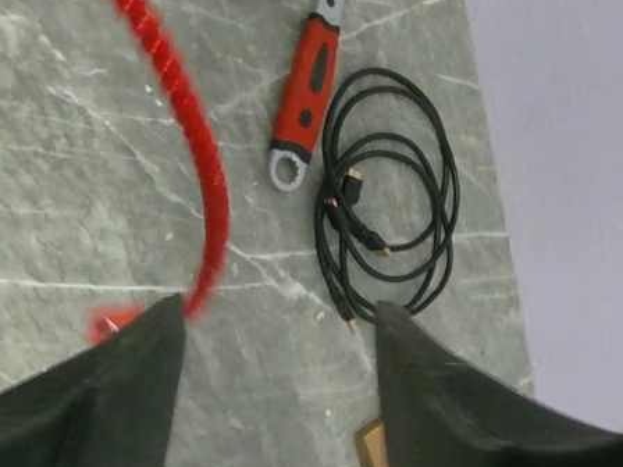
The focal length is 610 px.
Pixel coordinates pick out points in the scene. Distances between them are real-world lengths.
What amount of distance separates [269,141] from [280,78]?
48mm

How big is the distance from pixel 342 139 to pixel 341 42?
78mm

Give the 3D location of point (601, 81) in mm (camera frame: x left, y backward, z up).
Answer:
(-246, -514, 129)

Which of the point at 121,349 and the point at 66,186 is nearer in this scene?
the point at 121,349

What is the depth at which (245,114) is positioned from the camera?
42.3cm

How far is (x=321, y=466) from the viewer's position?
46.8 centimetres

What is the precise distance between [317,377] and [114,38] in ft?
0.92

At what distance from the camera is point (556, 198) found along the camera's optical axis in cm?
57.6

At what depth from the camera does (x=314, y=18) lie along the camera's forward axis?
44.6 centimetres

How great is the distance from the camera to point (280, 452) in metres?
0.44

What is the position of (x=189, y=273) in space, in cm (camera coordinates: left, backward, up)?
(8.0, -39.7, -2.6)

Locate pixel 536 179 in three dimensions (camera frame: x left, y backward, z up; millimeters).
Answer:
(-216, -585, 52)

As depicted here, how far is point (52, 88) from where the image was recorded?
0.34 metres

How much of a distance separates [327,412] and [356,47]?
0.957ft

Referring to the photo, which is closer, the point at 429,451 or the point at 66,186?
the point at 429,451

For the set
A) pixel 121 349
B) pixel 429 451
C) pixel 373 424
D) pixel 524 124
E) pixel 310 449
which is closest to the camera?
pixel 429 451

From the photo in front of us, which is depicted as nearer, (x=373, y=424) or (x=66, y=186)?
(x=66, y=186)

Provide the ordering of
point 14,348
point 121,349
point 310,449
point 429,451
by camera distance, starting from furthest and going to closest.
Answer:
point 310,449 → point 14,348 → point 121,349 → point 429,451

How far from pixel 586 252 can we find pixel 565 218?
3.6cm

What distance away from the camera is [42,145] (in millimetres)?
338

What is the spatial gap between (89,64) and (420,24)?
306 millimetres

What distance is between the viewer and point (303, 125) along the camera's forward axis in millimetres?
438

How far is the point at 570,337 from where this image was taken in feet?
1.99
